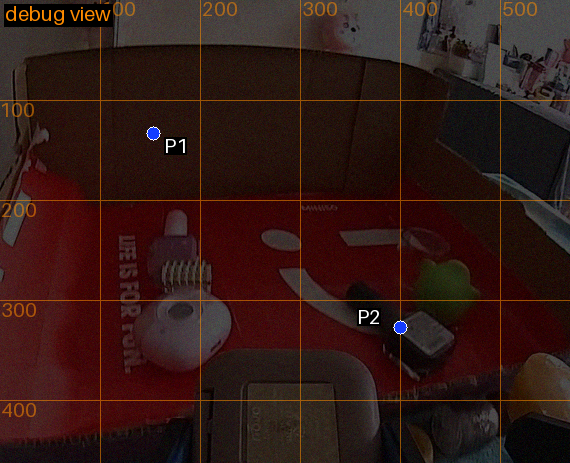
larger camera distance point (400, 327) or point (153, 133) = point (153, 133)
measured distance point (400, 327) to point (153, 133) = 249 millimeters
